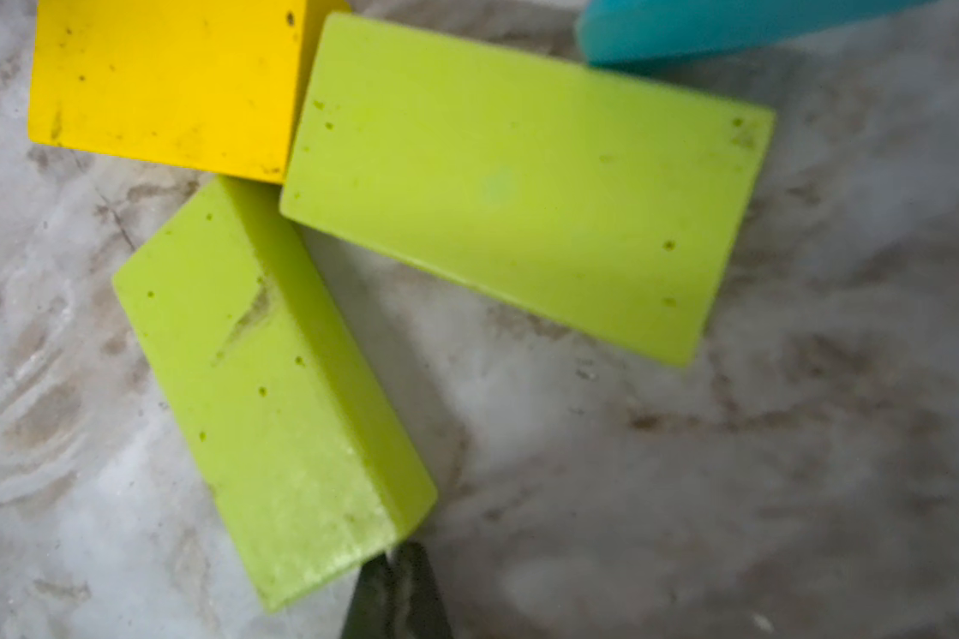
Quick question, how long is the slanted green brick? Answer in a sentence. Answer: The true length of the slanted green brick, not its pixel size, is 59 millimetres.
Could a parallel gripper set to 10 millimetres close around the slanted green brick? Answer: No.
